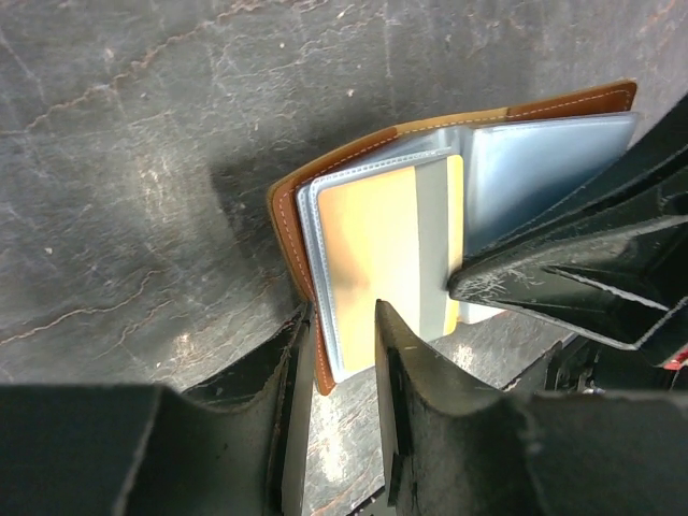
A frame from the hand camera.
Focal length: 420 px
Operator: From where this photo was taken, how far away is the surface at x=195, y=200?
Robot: 136 millimeters
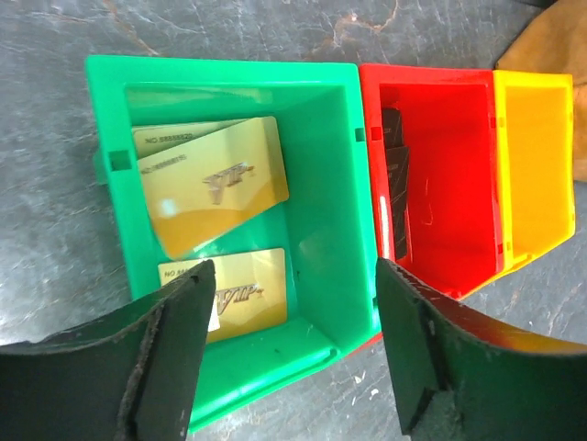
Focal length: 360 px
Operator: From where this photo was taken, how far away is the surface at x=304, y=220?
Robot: 230 millimeters
